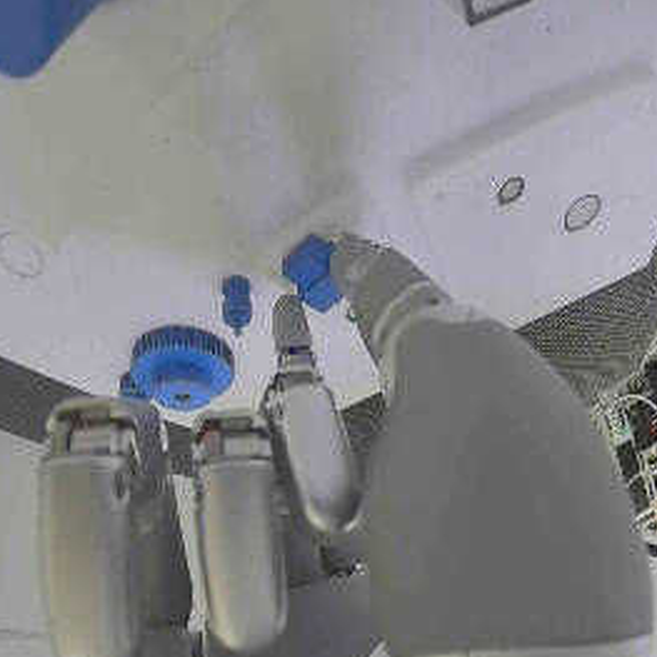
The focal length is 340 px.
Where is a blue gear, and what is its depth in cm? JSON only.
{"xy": [183, 368], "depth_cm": 16.8}
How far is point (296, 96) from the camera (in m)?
0.093
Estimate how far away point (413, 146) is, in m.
0.118
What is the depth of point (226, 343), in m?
0.185
